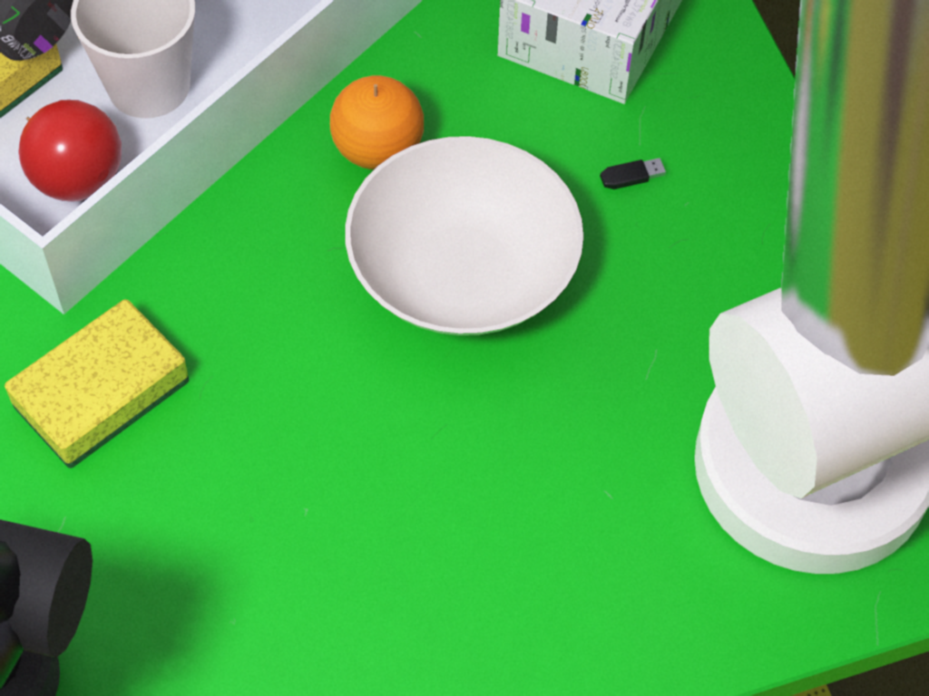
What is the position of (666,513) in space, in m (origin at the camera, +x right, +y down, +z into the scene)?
(0.121, 0.099, 1.079)

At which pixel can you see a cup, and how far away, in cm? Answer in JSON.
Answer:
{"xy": [134, 33], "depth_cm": 122.9}

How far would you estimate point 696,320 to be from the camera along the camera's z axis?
3.772ft

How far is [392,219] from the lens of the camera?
116.6cm

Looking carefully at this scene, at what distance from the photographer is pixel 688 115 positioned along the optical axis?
123.4 centimetres

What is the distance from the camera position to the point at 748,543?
3.471ft

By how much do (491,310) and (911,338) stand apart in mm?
309

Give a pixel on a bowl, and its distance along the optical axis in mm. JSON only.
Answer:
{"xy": [464, 235], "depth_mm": 1176}

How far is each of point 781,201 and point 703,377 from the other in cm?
14.9

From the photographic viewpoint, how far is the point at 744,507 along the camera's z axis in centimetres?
104.4

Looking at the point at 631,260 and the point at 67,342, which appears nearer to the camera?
the point at 67,342

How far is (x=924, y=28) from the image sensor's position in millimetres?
769

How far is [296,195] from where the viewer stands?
1195mm

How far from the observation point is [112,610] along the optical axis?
1.04m

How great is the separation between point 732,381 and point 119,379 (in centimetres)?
36.7

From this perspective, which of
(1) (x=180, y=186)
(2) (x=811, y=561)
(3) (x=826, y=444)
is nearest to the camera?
(3) (x=826, y=444)

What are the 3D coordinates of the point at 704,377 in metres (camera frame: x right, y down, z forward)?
(0.150, 0.018, 1.128)

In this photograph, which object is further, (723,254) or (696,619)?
(723,254)

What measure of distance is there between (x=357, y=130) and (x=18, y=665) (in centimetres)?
40.1
